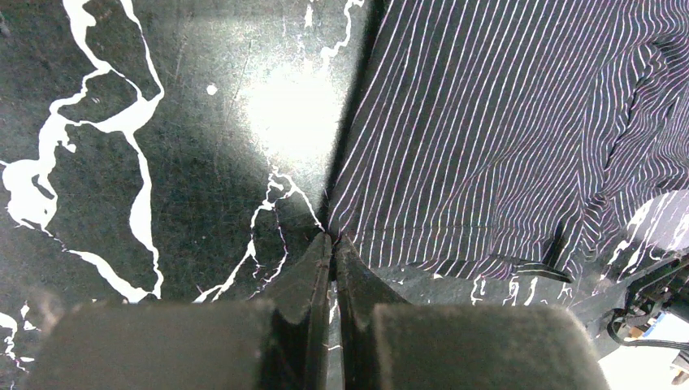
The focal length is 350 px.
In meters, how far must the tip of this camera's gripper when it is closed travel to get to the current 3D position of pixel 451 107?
0.076

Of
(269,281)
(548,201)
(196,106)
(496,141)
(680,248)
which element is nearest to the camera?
(196,106)

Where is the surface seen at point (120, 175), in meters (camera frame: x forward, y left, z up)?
(0.105, 0.066, 0.007)

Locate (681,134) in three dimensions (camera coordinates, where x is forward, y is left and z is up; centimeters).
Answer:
(25.0, -24.7, 4.6)

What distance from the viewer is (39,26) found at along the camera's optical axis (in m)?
0.084

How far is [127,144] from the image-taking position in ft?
0.337

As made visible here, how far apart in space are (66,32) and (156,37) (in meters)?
0.020

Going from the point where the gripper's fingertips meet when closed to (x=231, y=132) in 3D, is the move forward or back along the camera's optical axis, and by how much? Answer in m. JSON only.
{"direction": "back", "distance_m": 0.035}

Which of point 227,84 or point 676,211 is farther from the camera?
point 676,211

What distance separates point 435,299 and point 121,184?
0.561 feet

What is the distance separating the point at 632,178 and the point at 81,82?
0.312m

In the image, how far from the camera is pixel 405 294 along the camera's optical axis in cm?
19.1

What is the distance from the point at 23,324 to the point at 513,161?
215 mm

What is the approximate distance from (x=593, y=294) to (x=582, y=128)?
0.653 feet

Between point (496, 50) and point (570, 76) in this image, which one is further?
point (570, 76)

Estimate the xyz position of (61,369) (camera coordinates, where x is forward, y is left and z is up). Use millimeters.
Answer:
(30, 24, -15)

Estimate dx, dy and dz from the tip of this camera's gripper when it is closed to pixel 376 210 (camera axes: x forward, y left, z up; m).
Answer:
(0.005, -0.019, 0.013)

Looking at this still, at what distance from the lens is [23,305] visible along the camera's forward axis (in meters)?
0.109

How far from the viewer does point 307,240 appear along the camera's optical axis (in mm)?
147

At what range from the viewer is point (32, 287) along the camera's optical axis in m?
0.108

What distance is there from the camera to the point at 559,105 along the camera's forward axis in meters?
0.180

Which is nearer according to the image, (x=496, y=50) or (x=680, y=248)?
(x=496, y=50)

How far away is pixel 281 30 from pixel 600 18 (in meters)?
0.158

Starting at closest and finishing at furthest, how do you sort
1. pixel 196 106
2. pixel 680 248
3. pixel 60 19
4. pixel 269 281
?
1. pixel 60 19
2. pixel 196 106
3. pixel 269 281
4. pixel 680 248

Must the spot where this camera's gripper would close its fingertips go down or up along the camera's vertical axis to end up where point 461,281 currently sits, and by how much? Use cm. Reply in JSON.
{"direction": "down", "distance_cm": 3.2}

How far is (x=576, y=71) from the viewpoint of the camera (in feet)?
0.573

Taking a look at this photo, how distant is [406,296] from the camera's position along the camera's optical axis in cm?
19.3
